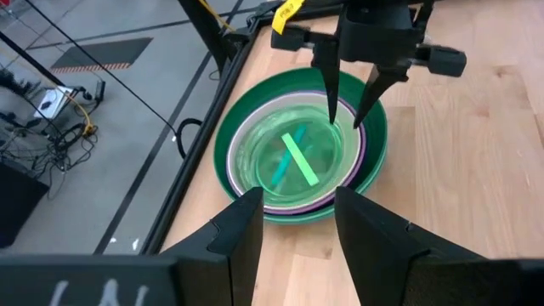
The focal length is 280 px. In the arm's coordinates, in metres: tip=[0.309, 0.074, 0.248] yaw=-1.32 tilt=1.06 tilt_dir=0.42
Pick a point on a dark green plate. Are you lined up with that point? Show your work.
Dark green plate: pixel (227, 139)
Going straight down, the gripper lands: below the image
Gap right in the image: about -0.149 m
Gap up in the image: about 0.245 m
Image right, in the arm's axes = (cos(yaw), sin(yaw)) = (cos(-1.32), sin(-1.32)) = (0.248, -0.969)
Image up, in the arm's axes = (-sin(yaw), cos(yaw)) = (0.969, 0.248)
Move = gap right * image right + gap up * image up = -0.149 * (0.248, -0.969) + 0.245 * (0.969, 0.248) = (0.200, 0.205) m
New position = tip + move = (0.309, 0.074) + (0.200, 0.205) = (0.509, 0.279) m
Length of the move = sqrt(0.200^2 + 0.205^2) = 0.286 m
Lined up (within 0.02 m)? 0.286 >= 0.02, so no
